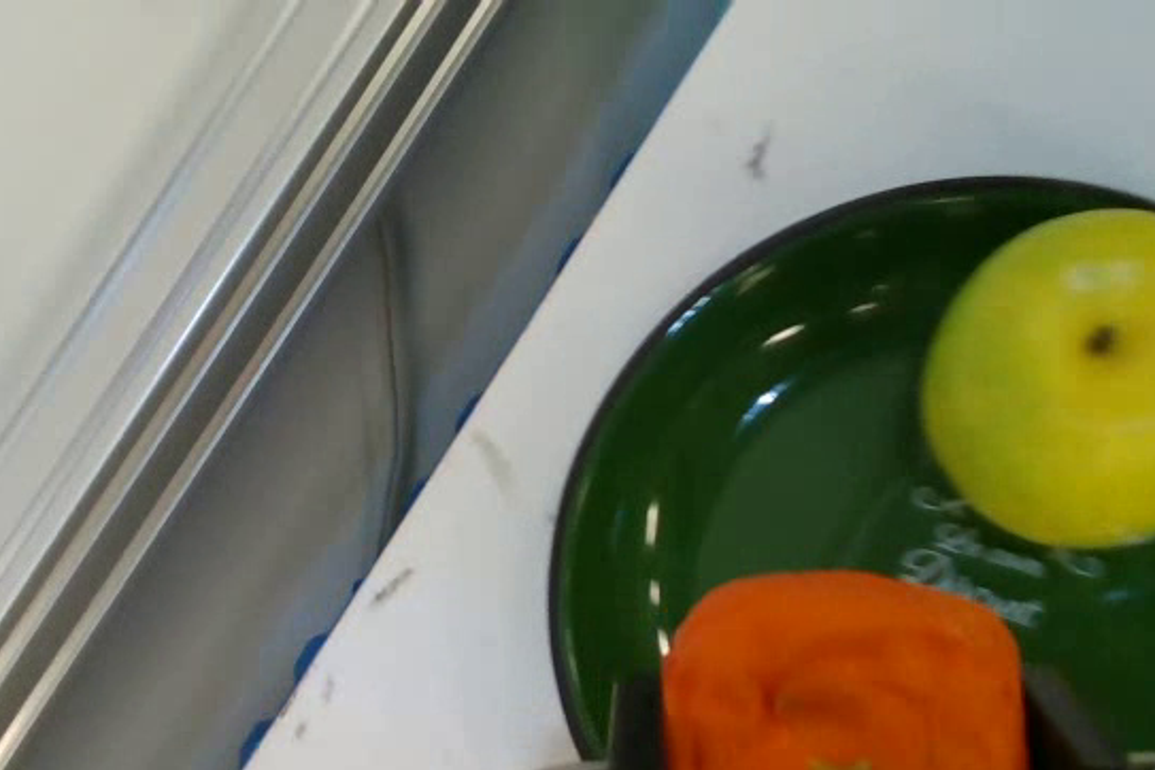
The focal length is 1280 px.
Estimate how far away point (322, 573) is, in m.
0.762
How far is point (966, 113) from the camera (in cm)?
40.1
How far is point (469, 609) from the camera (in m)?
0.414
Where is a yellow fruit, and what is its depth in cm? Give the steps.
Position in the image: (1102, 377)
Opposite edges: (1100, 211), (1100, 545)
Span in the image = 545 − 211 = 334 px
Actual span ≈ 8.1 cm
Distance from the camera = focal length × actual span ÷ span in the image = 1280 × 8.1 ÷ 334 = 31.0 cm
